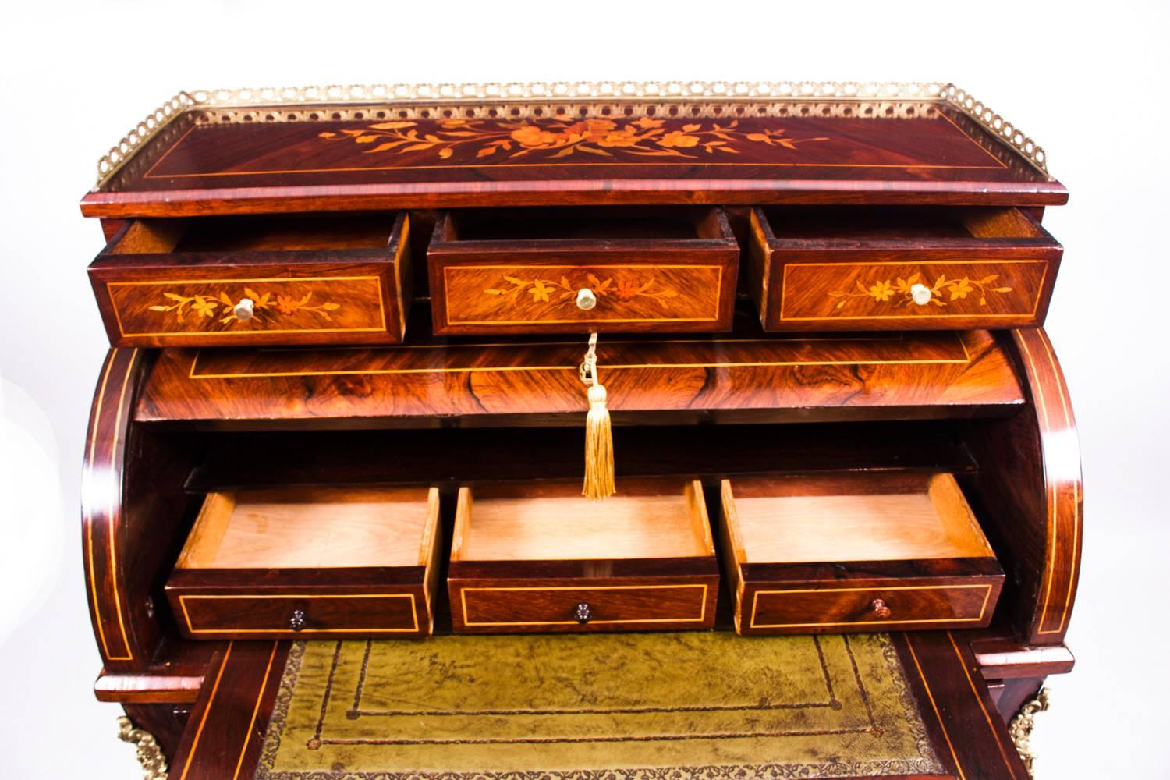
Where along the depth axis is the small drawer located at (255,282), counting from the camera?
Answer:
111.1 cm
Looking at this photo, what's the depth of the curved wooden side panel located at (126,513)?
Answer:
117.9 cm
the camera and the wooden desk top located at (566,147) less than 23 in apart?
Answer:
no
